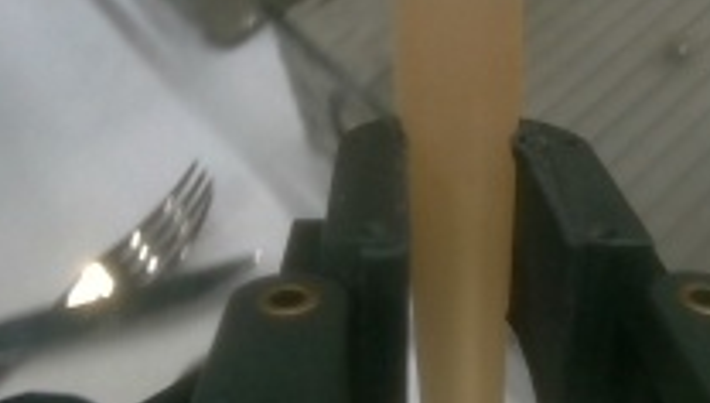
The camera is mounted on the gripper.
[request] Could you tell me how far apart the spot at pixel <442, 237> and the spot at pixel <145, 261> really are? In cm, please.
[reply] 19.3 cm
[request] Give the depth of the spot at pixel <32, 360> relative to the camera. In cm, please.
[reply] 25.4 cm
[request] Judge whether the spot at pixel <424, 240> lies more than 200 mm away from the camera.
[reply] no
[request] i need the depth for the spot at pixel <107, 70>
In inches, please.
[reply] 12.2 in
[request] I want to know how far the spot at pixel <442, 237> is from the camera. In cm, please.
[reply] 9.0 cm
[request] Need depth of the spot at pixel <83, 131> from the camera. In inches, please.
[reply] 11.6 in
